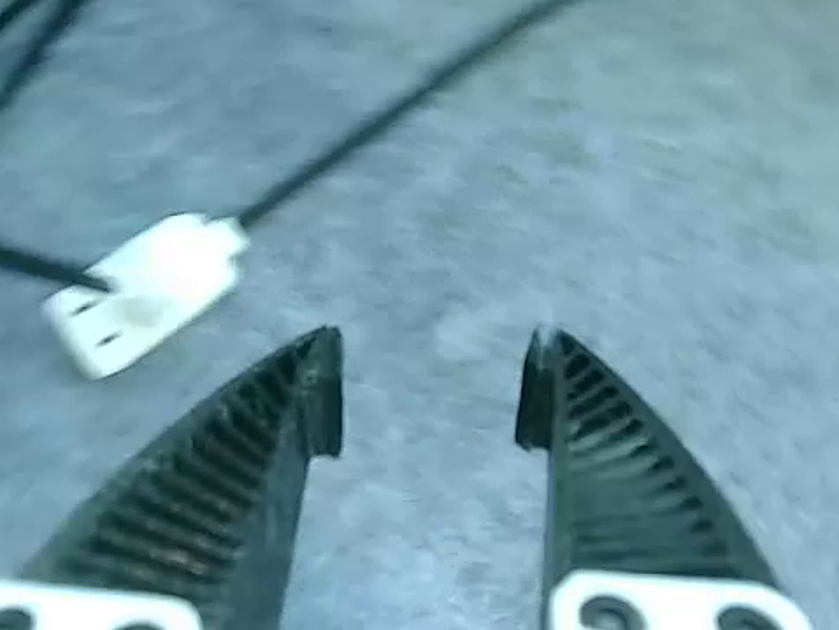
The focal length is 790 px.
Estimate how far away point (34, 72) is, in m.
0.254
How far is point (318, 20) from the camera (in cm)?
25.7
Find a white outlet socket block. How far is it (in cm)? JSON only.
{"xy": [174, 269], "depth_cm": 24.4}
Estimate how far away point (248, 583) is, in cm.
8.3
